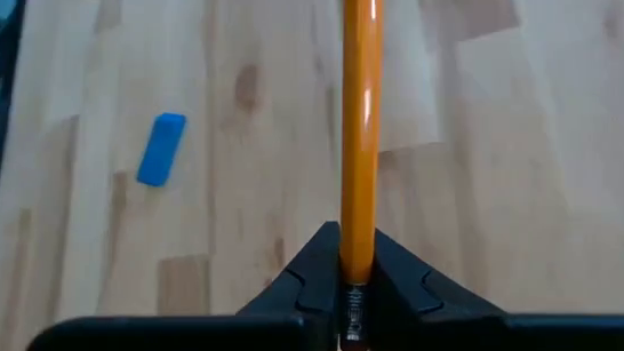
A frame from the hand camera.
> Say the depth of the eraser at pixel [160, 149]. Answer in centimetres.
24.0 cm or so.
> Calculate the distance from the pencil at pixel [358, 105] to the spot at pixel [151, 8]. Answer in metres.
~0.274 m
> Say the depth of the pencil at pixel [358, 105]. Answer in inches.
The camera is 2.8 in from the pencil at pixel [358, 105].
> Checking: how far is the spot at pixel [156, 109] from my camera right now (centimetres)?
I'd estimate 25.6 cm.
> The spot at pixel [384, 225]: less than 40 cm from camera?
yes
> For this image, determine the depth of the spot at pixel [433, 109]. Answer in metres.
0.179 m from the camera.
